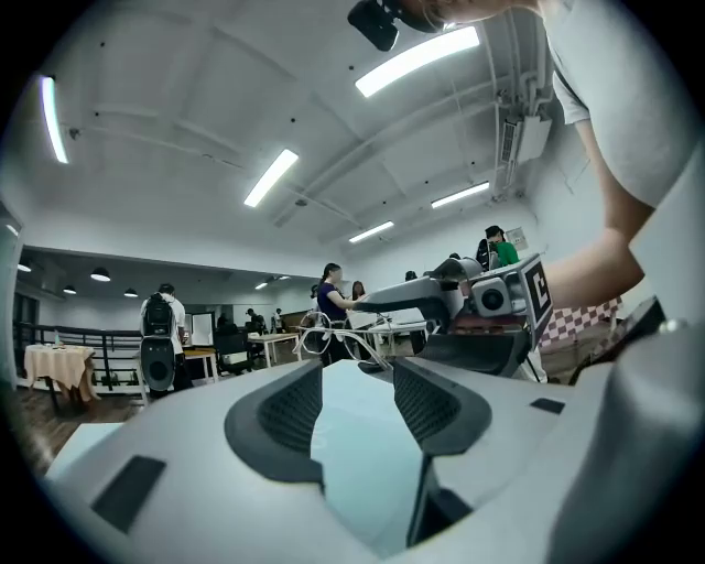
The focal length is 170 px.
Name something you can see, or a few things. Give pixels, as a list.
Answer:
- glasses (332,332)

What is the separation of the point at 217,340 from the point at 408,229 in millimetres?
5170

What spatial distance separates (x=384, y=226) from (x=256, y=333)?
12.150 feet

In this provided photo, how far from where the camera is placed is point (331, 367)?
83.5 cm

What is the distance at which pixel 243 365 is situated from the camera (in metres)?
2.037

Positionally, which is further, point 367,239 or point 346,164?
point 367,239

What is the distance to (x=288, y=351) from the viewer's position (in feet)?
13.955

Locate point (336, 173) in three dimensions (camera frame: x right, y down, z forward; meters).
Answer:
(-0.346, -1.939, 2.746)

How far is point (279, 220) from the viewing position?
354.9cm

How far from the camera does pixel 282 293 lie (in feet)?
17.954

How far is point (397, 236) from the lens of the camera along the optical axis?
4.939m

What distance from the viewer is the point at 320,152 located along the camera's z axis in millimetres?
2338

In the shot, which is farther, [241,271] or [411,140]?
[241,271]

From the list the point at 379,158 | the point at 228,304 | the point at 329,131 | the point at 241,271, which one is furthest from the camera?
the point at 228,304

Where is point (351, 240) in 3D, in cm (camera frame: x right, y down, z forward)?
(-9.0, -99.9, 423.5)

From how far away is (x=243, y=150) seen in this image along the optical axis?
1930mm

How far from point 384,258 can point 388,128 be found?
11.573ft
